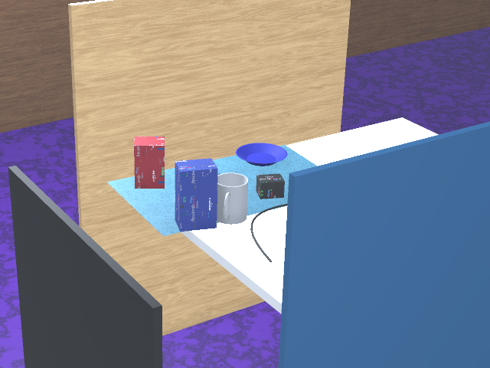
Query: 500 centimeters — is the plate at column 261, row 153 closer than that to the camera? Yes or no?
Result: yes
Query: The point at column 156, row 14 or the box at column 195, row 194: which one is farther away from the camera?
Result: the point at column 156, row 14
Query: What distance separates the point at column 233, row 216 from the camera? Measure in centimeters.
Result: 240 centimeters
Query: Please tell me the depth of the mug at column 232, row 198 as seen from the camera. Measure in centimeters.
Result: 238 centimeters
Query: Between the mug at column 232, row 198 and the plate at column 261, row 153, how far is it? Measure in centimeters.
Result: 46 centimeters
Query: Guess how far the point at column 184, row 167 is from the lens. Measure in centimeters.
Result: 232 centimeters
